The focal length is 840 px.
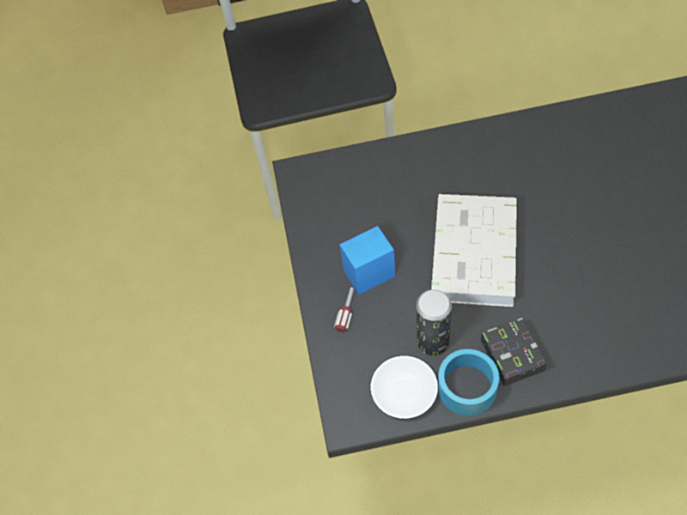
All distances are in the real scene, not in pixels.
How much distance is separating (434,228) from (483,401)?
0.355m

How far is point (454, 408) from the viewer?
1.297 metres

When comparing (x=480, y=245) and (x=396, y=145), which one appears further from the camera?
(x=396, y=145)

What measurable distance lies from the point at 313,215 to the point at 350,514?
0.974m

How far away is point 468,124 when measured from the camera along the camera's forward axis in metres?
1.613

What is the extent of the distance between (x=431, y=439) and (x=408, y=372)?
0.960m

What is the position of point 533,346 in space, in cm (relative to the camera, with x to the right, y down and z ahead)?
(30.1, 14.1, 132.7)

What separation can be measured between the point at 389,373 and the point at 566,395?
0.914 feet

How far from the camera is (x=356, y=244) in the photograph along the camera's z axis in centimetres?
138.6

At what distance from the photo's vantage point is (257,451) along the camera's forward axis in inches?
89.36

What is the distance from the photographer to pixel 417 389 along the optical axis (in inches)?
52.47

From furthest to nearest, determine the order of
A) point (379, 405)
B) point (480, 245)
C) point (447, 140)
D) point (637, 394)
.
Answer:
1. point (637, 394)
2. point (447, 140)
3. point (480, 245)
4. point (379, 405)

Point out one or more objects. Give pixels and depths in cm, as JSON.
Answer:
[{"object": "can", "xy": [434, 322], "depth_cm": 125.9}, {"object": "box", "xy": [367, 259], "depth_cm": 136.9}, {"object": "screwdriver", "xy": [344, 314], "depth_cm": 139.4}, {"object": "book", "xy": [476, 249], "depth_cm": 142.3}]

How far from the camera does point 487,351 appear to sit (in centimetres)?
135.4

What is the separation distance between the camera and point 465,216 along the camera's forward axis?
1.459m

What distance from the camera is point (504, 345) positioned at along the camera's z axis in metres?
1.332

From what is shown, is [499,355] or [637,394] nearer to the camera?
[499,355]

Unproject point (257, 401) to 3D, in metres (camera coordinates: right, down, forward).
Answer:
(-0.242, 0.403, 2.346)
